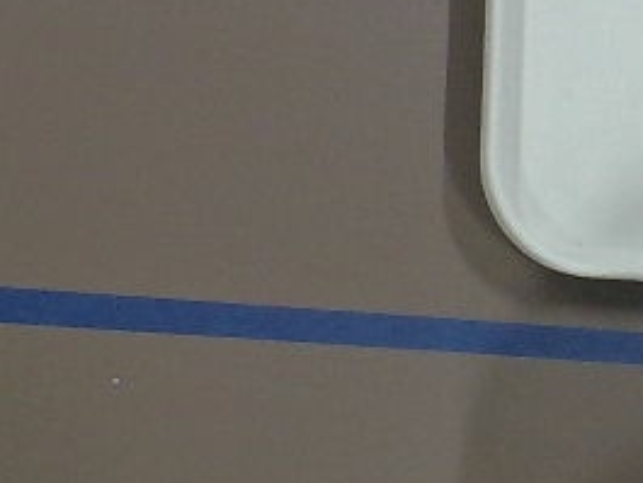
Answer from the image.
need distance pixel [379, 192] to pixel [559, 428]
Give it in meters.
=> Around 0.09 m
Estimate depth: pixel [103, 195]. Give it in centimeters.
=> Around 32 cm
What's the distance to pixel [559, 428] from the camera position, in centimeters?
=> Around 34 cm
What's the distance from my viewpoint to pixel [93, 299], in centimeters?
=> Around 31 cm
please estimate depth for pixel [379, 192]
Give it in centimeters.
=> Around 34 cm
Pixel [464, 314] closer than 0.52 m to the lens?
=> Yep
